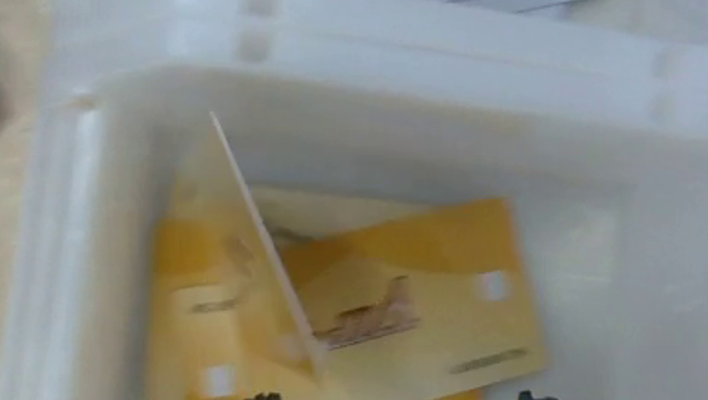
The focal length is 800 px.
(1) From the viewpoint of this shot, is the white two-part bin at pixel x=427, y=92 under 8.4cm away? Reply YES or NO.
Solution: NO.
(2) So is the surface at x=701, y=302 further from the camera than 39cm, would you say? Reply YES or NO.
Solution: NO.
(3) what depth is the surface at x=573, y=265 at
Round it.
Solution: 24cm.
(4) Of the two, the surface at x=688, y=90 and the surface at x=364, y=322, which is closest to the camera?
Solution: The surface at x=688, y=90.
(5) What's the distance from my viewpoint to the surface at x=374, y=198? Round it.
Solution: 24cm.
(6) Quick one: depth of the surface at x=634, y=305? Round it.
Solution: 22cm.
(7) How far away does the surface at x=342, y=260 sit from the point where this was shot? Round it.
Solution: 23cm.
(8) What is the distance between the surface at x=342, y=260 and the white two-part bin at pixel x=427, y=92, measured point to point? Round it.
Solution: 8cm.
